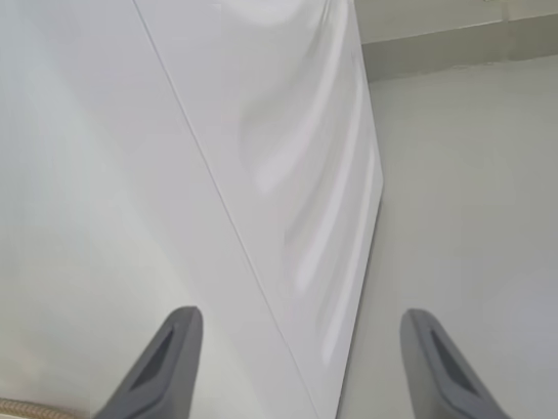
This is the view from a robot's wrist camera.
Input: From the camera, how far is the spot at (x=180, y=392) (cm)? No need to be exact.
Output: Approximately 9 centimetres.
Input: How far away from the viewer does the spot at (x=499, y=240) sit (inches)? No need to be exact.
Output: Roughly 24 inches.
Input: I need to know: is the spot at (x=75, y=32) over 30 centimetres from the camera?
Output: No.
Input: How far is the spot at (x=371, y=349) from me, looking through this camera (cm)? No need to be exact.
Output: Depth: 52 centimetres.
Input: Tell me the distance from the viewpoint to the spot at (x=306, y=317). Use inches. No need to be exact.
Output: Roughly 16 inches from the viewpoint.
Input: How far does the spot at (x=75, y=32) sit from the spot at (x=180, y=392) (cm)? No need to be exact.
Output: Somewhere around 15 centimetres.
